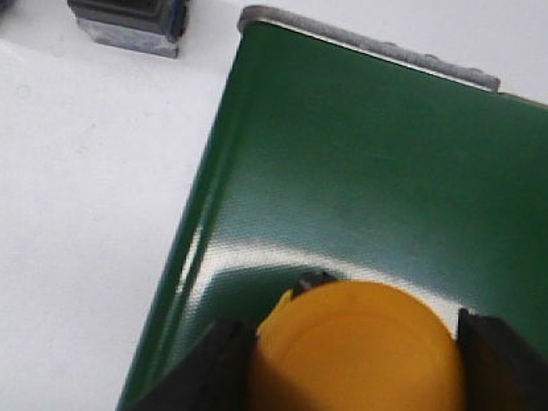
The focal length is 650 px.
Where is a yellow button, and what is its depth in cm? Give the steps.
Position in the image: (358, 394)
Endpoints: (248, 400), (464, 400)
Apparent size = 464 − 248 = 216 px
True size ≈ 3.7 cm
Distance from the camera = focal length × true size / apparent size = 650 × 3.7 / 216 = 11.1 cm
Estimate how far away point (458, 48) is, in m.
0.27
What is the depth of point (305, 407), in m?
0.11
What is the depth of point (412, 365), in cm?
11.1
